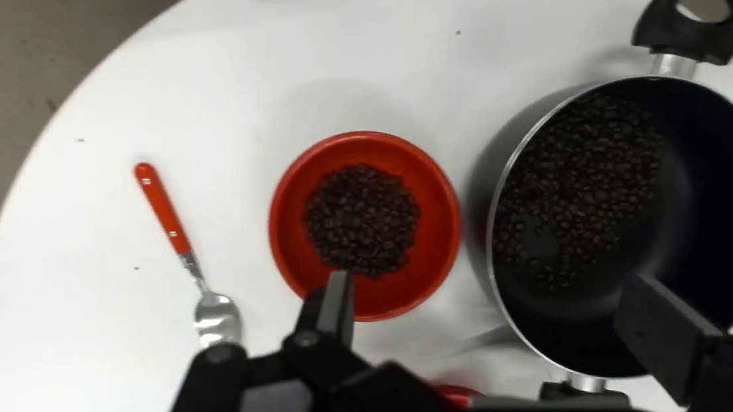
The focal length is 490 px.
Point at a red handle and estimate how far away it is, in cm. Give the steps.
Position in the image: (146, 172)
Edges: (141, 163), (183, 253)
Size in the image = √((183 − 141)² + (253 − 163)²) = 99 px
Actual size ≈ 8.6 cm
Depth = focal length × actual size / size in the image = 490 × 8.6 / 99 = 42.6 cm
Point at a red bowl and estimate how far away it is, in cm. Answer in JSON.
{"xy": [388, 295], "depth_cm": 44.2}
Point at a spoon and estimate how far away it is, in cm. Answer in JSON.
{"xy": [217, 312], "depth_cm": 46.4}
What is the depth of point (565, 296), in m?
0.498
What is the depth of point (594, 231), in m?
0.487
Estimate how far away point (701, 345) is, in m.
0.119
